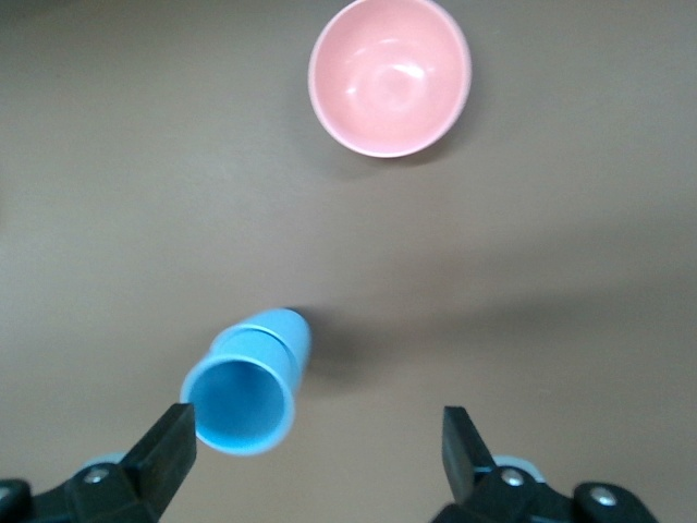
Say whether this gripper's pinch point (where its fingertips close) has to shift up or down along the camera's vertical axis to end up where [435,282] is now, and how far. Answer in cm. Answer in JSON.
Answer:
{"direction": "up", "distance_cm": 4.0}

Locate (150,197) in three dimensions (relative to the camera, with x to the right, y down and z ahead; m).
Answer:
(-0.216, -0.071, 0.453)

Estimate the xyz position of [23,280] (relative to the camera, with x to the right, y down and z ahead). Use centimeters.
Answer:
(-38.0, 2.0, 48.4)

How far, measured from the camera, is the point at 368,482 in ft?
1.563

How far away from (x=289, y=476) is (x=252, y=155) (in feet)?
1.193

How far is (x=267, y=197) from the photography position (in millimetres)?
439

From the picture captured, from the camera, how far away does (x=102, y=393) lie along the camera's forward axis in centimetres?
49.6

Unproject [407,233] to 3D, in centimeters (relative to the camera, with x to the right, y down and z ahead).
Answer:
(5.8, -3.0, 43.0)

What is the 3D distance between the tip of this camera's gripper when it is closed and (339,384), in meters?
0.307

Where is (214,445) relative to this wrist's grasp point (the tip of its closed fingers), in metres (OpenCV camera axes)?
(-0.089, 0.073, 0.142)

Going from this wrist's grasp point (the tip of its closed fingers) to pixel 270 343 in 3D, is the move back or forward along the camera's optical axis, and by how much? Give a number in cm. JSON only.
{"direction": "forward", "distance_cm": 17.9}

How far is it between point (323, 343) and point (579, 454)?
0.977 ft

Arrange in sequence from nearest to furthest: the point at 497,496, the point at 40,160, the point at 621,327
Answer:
the point at 497,496 → the point at 621,327 → the point at 40,160

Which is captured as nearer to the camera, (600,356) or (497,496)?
(497,496)

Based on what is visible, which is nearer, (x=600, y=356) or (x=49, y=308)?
(x=600, y=356)

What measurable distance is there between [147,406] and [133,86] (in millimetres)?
358

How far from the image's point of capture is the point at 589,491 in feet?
0.321

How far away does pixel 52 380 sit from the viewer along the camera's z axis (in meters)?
0.500

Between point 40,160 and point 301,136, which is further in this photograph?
point 40,160

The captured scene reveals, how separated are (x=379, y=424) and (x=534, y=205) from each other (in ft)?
0.927

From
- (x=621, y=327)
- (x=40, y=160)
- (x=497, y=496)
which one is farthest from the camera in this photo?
(x=40, y=160)

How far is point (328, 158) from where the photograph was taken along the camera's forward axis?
427 millimetres

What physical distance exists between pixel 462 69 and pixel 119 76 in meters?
0.348

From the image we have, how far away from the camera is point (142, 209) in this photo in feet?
1.496

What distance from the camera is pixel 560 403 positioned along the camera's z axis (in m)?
0.439

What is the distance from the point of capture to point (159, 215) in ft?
1.492

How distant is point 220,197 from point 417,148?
8.42 inches
